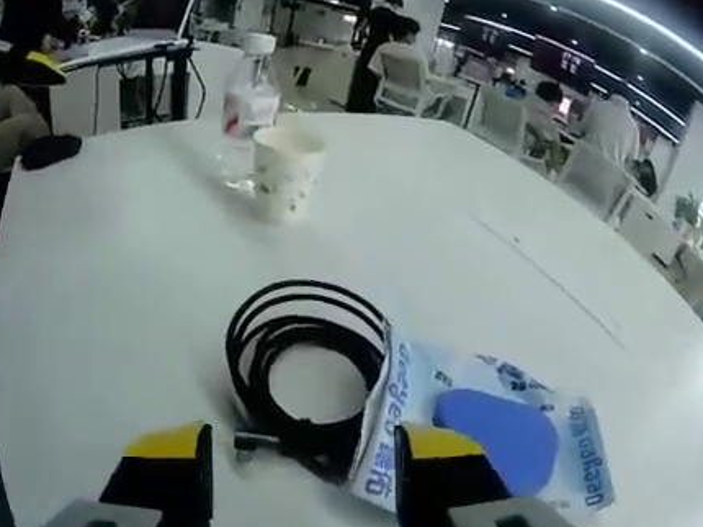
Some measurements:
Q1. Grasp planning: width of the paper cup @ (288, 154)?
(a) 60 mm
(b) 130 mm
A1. (a) 60 mm

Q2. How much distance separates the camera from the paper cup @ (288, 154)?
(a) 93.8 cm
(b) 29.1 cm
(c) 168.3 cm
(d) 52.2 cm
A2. (b) 29.1 cm

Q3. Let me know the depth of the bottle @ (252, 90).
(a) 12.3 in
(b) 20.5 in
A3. (a) 12.3 in

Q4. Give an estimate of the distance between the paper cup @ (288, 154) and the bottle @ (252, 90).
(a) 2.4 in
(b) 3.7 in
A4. (b) 3.7 in

